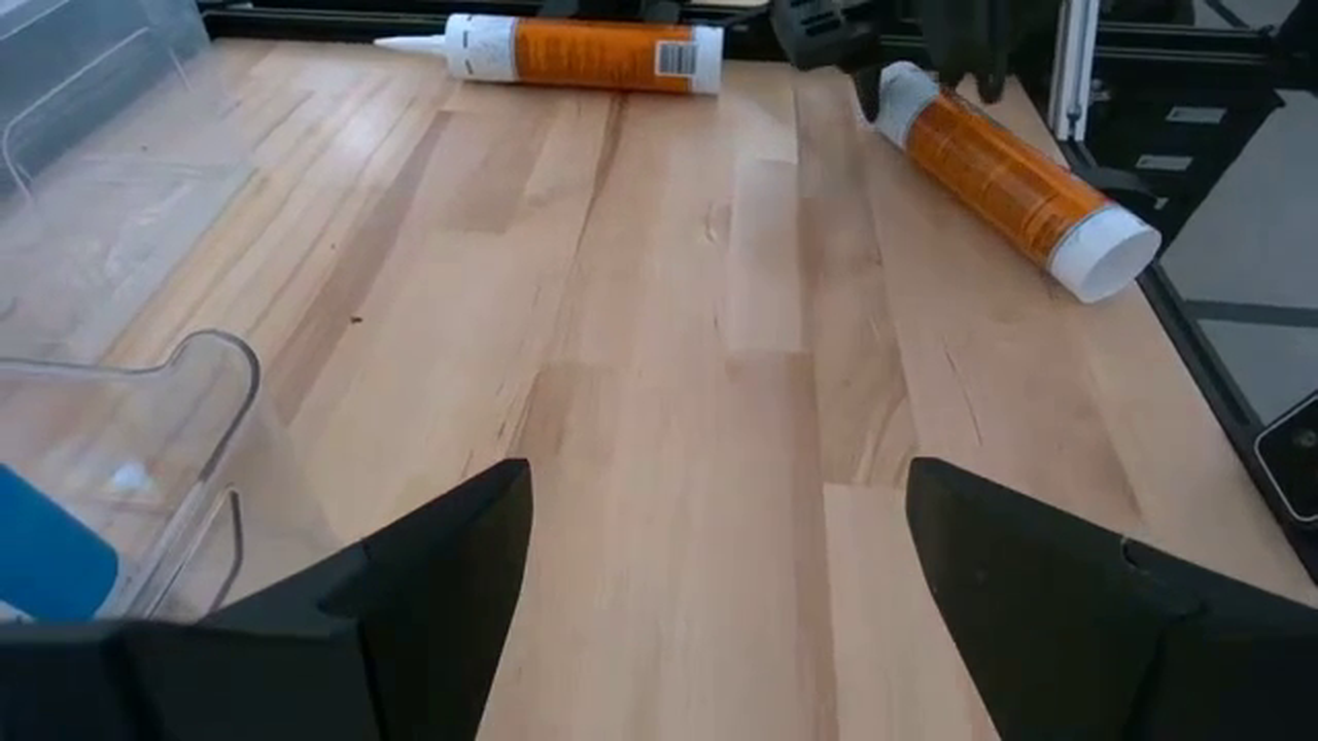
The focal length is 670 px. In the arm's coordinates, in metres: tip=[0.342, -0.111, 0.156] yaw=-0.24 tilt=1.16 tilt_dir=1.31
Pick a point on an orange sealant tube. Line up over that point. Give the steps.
Orange sealant tube: at (1082, 237)
Going straight down, the gripper lands: below the picture
Offset right in the picture ≈ 0.218 m
Offset up in the picture ≈ 0.245 m
Picture right, in the arm's axes = (cos(yaw), sin(yaw)) = (cos(-0.24), sin(-0.24)) = (0.971, -0.238)
Picture up, in the arm's axes = (-sin(yaw), cos(yaw)) = (0.238, 0.971)
Move = offset right × picture right + offset up × picture up = 0.218 × (0.971, -0.238) + 0.245 × (0.238, 0.971) = (0.270, 0.186) m
New position = tip + move = (0.342, -0.111) + (0.270, 0.186) = (0.612, 0.075) m
Length of the move = √(0.270² + 0.186²) = 0.328 m
Lined up before moving (within 0.02 m)? 0.328 ≥ 0.02, so no
